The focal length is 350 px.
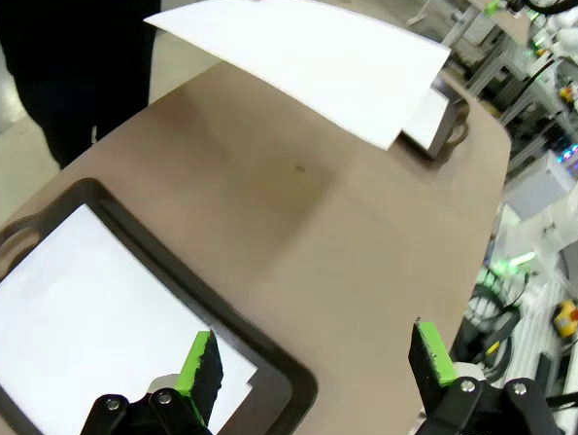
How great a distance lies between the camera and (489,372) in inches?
26.37

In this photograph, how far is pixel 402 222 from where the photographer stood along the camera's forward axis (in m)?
0.558

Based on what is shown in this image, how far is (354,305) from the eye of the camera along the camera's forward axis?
46.4 centimetres

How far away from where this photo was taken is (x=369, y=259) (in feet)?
1.659

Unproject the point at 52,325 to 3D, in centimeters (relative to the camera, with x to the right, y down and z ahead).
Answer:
(-27.3, 11.9, 32.6)

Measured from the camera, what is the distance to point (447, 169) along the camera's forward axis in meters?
0.661

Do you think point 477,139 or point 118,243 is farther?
point 477,139

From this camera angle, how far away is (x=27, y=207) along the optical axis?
1.208 feet

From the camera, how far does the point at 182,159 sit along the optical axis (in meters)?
0.479

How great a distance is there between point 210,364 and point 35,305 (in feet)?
1.128

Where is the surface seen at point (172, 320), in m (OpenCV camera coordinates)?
(-0.135, 0.117, 0.377)

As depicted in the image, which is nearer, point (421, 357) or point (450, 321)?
point (421, 357)

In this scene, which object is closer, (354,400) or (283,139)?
(354,400)

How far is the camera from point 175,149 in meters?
0.482

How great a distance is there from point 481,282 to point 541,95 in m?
1.648

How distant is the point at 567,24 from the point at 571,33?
0.513 metres

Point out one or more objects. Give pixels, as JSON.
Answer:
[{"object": "white sheet", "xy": [308, 61]}]

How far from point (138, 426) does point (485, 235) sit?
27.33 inches
